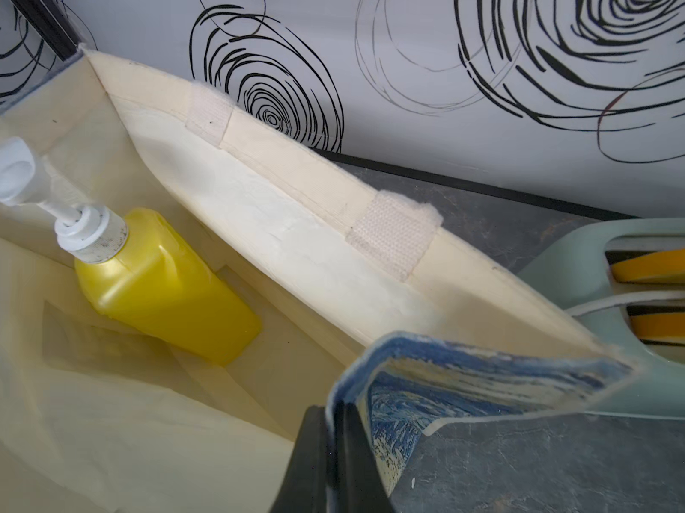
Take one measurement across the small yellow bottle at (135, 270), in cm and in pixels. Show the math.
True span: about 26.7 cm
Opposite edges: (10, 139), (225, 364)
Span in the image = sqrt((225 - 10)^2 + (364 - 139)^2) = 311 px
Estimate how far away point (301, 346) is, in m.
0.36
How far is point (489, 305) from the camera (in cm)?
12.0
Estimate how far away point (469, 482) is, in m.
0.30
